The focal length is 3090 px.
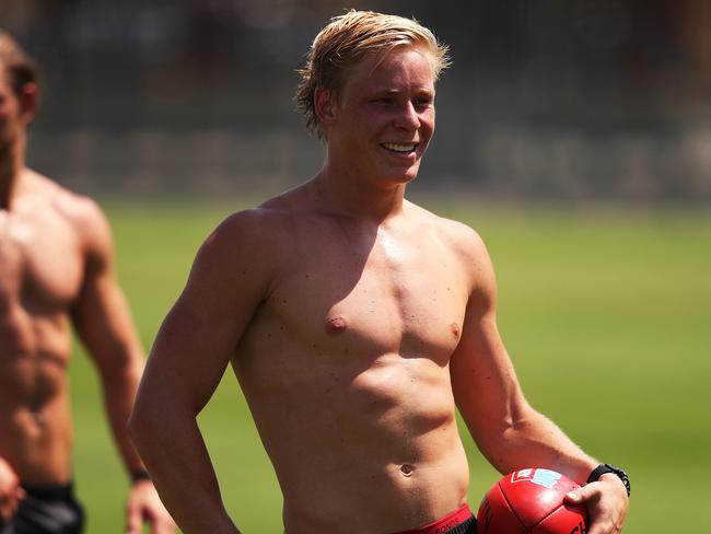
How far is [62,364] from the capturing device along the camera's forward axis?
13.3 metres

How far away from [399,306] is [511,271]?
159 feet

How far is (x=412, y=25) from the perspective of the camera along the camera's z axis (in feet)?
32.4

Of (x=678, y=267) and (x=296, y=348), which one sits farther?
(x=678, y=267)

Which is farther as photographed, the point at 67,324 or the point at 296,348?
the point at 67,324

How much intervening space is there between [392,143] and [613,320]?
125 ft

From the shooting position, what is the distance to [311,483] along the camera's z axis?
31.0 feet

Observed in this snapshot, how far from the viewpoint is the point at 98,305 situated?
44.1 ft

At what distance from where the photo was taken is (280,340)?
948cm

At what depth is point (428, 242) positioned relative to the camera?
33.6 feet

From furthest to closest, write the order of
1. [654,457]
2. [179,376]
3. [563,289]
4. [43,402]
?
1. [563,289]
2. [654,457]
3. [43,402]
4. [179,376]

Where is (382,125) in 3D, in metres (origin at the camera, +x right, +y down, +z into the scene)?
(0.08, -0.44, 9.71)

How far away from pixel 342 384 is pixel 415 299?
1.79 feet

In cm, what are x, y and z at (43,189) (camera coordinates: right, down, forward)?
(-138, -34, 1371)

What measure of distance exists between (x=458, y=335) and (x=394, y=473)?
0.75 m

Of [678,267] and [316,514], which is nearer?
[316,514]

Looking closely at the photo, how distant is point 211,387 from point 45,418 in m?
3.63

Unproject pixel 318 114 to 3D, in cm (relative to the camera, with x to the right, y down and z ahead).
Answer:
(-12, -49, 1001)

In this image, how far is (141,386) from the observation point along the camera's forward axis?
9.41m

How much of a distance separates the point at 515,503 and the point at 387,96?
54.0 inches

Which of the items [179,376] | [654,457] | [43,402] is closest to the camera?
[179,376]

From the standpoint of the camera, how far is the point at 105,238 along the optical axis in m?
13.6

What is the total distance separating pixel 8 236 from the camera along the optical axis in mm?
13187
